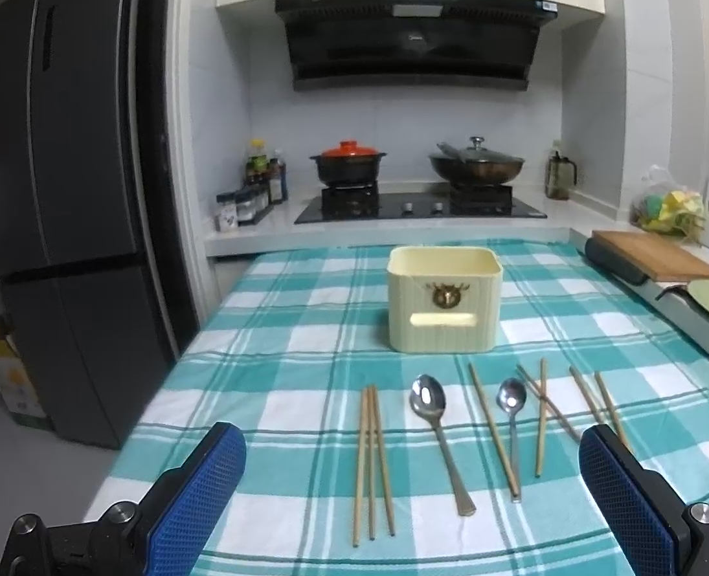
Along the viewing direction, how far away is the small spoon @ [512, 429]?
[1] 39.9 centimetres
[2] 83.7 centimetres
[1]
What's the distance from my viewpoint to the cream utensil holder @ [444, 306]?
[1] 101.0 centimetres
[2] 52.7 centimetres
[2]
camera distance: the wok @ [476, 165] less than the large spoon @ [439, 442]?
[1] No
[2] Yes
[1]
how far away is the teal checked cloth @ [297, 351] from the large spoon @ [439, 442]
[1] 27.3 centimetres
[2] 115.6 centimetres
[3] 13.2 centimetres
[4] 56.1 centimetres
[1]
Estimate the camera's range to the teal checked cloth @ [297, 351].
[1] 35.5 centimetres
[2] 59.2 centimetres
[2]
Determine whether the wooden board @ [653, 264] is positioned farther from the camera than the red-lidded pot @ [349, 160].
[1] No
[2] Yes
[1]
What distance separates the point at [625, 218] from the camera?
[1] 338.5 centimetres
[2] 57.4 centimetres
[3] 187.3 centimetres
[4] 103.6 centimetres
[4]
Say the depth of the point at [523, 2].
[1] 92.0 centimetres
[2] 24.3 centimetres
[3] 12.5 centimetres
[4] 47.3 centimetres
[1]
